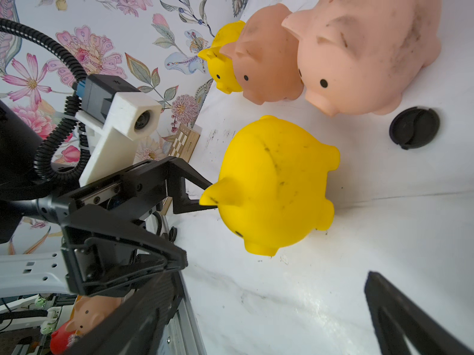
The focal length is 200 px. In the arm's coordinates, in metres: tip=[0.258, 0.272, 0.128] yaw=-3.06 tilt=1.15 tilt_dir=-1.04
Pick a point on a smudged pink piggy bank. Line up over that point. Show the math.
Smudged pink piggy bank: at (367, 44)
Where the gripper would land: (366, 288)
Gap right in the image ≈ 0.066 m
Gap up in the image ≈ 0.138 m
Image right, in the arm's axes = (cos(yaw), sin(yaw)) = (cos(-3.06), sin(-3.06)) = (-0.997, -0.082)
Image up, in the arm's axes = (-sin(yaw), cos(yaw)) = (0.082, -0.997)
Move = gap right × image right + gap up × image up = 0.066 × (-0.997, -0.082) + 0.138 × (0.082, -0.997) = (-0.054, -0.143) m
New position = tip + move = (0.258, 0.272) + (-0.054, -0.143) = (0.204, 0.129) m
Length of the move = √((-0.054)² + (-0.143)²) = 0.153 m
Lined up already (within 0.02 m)? 0.153 ≥ 0.02, so no
